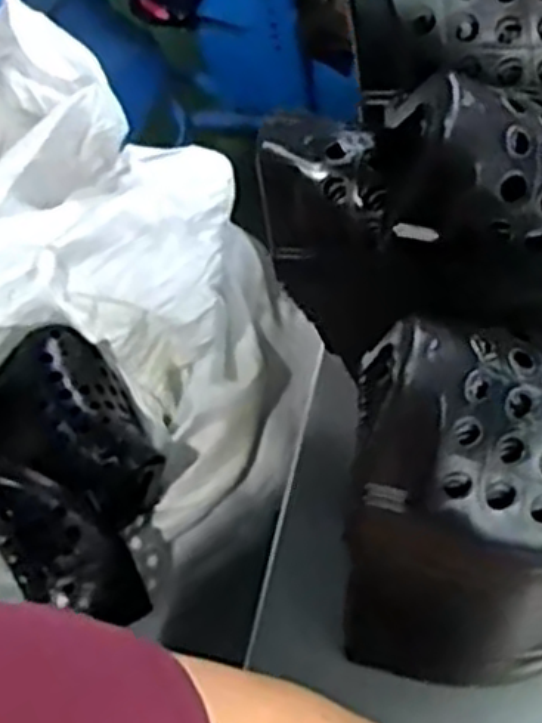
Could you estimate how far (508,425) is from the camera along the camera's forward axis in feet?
1.032

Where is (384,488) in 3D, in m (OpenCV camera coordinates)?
(0.040, 0.044, 0.328)

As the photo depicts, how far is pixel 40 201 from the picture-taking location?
881 mm

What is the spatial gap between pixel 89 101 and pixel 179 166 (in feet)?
0.356

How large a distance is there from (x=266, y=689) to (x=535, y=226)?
7.26 inches

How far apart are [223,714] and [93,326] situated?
0.457m

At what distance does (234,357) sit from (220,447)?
79 mm

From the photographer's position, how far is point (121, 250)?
0.731 metres

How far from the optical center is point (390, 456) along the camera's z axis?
322mm

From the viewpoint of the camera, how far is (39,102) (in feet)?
2.733

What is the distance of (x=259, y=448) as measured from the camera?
2.473ft

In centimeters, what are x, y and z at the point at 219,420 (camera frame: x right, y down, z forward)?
(-3.8, 4.4, 72.0)

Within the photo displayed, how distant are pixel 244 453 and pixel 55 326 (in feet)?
0.563

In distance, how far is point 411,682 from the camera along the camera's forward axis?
19.06 inches

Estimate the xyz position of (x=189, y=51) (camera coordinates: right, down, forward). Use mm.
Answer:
(-134, -518, 1565)

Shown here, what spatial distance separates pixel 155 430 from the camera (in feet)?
2.426

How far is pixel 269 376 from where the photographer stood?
0.800 m

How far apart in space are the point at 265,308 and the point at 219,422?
0.144 m
